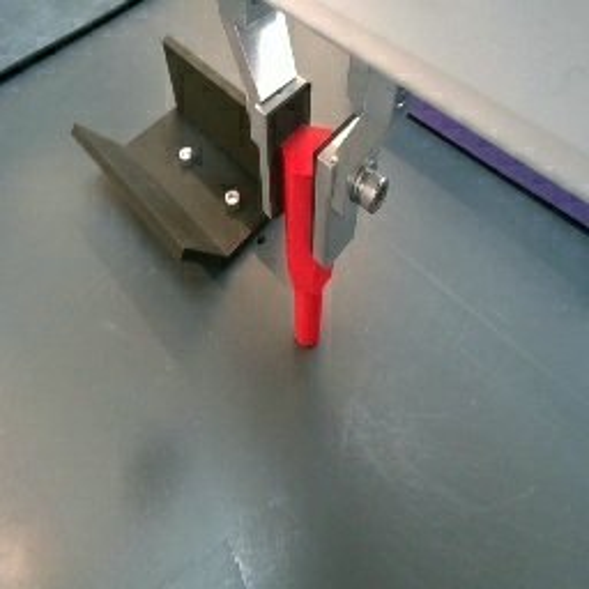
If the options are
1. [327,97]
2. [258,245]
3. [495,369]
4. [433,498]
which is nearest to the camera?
[433,498]

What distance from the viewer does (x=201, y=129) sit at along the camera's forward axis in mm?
280

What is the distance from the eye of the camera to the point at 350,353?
8.19 inches

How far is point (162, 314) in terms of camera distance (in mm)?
221

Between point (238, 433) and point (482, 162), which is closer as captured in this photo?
point (238, 433)

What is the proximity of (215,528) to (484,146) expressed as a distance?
260 mm

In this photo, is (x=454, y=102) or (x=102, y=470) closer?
(x=454, y=102)

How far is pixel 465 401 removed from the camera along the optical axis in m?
0.195

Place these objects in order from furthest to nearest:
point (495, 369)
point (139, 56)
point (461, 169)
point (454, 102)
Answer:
point (139, 56), point (461, 169), point (495, 369), point (454, 102)

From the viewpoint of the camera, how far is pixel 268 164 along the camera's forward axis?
0.136 m

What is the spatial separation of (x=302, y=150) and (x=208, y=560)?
0.143m

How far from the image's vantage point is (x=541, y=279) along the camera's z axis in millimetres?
227

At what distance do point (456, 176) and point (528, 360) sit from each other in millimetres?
113

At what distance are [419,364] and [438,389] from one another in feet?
0.046

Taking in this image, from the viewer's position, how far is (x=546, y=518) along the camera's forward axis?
0.170 meters

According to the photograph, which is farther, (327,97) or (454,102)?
(327,97)

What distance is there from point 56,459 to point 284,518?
121 millimetres

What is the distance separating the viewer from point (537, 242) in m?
0.239

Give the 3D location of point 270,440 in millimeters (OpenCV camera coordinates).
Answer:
(-9, 58, 188)

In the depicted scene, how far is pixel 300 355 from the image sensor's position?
208mm

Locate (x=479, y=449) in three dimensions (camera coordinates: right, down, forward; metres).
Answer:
(0.099, 0.060, 0.184)

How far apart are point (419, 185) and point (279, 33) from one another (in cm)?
16.9

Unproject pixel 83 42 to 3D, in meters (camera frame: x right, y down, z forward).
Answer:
(-0.200, -0.185, 0.348)
